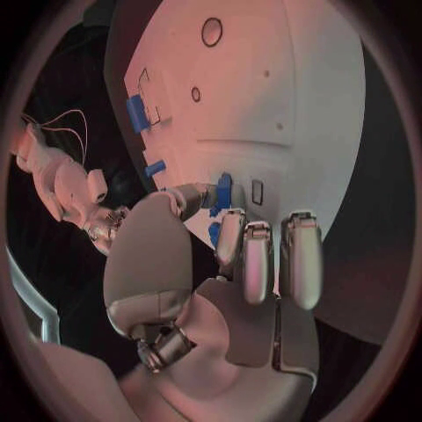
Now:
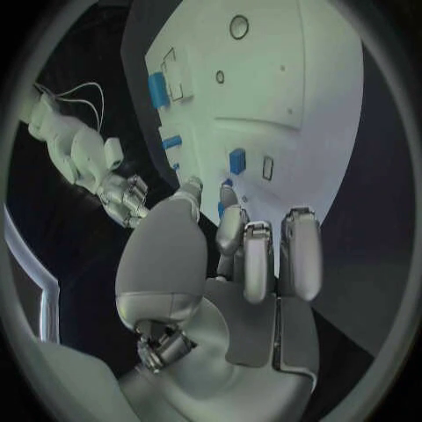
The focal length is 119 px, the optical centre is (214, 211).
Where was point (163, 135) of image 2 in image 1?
[148, 160]
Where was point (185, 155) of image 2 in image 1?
[171, 180]
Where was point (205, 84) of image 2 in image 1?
[182, 104]
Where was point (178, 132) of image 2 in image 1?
[161, 157]
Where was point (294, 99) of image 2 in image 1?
[284, 111]
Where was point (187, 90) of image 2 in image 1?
[165, 112]
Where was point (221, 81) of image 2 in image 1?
[198, 99]
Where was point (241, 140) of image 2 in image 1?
[226, 163]
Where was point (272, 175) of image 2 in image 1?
[262, 199]
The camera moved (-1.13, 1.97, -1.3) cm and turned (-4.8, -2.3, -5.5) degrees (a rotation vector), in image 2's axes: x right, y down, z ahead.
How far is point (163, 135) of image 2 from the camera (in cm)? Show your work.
In image 1: (148, 160)
Lens distortion: too large to triangulate
Estimated depth ≈ 30.2 cm
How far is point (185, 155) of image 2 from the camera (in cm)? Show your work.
In image 1: (171, 180)
Lens distortion: too large to triangulate
Estimated depth ≈ 26.0 cm
